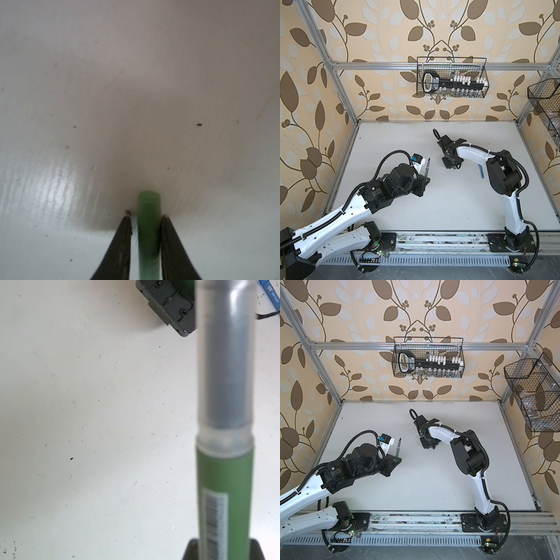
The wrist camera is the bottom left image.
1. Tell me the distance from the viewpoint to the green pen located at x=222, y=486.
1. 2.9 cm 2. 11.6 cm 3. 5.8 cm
3
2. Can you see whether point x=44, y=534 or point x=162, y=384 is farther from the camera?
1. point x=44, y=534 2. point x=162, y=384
2
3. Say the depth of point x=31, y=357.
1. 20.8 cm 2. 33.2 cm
2
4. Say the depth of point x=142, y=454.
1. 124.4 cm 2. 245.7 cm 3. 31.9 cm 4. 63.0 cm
3
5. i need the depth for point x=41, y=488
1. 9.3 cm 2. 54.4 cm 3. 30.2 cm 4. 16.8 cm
3
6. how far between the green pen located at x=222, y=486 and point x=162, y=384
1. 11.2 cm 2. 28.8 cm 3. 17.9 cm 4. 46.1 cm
2
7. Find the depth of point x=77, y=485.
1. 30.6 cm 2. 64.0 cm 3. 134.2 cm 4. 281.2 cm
1
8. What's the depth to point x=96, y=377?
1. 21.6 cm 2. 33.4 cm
2
